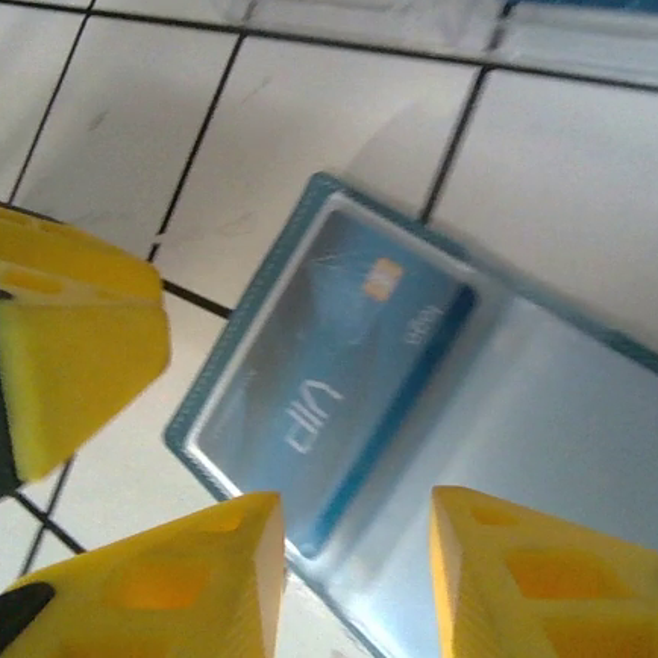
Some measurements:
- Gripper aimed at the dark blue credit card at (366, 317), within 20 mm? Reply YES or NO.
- YES
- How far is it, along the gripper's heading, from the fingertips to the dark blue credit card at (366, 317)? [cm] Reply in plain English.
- The approach-axis offset between the TCP and the dark blue credit card at (366, 317) is 8.1 cm.
